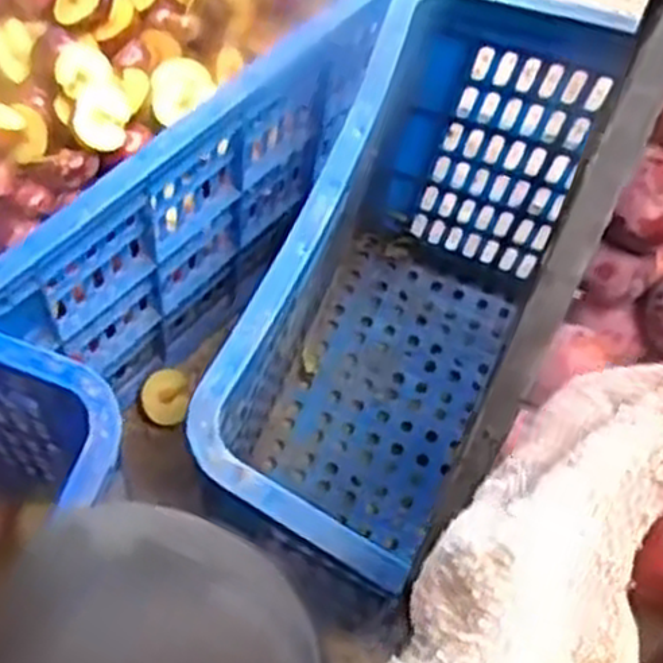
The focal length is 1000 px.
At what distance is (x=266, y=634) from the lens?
297 millimetres

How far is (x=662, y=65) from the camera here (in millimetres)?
405

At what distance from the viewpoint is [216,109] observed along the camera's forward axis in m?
0.605

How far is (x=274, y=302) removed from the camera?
0.554 m

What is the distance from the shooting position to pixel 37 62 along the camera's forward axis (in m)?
0.828

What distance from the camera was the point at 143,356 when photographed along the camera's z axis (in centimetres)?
81.4

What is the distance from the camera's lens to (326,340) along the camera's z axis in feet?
2.886

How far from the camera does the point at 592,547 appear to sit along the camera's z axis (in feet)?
0.807
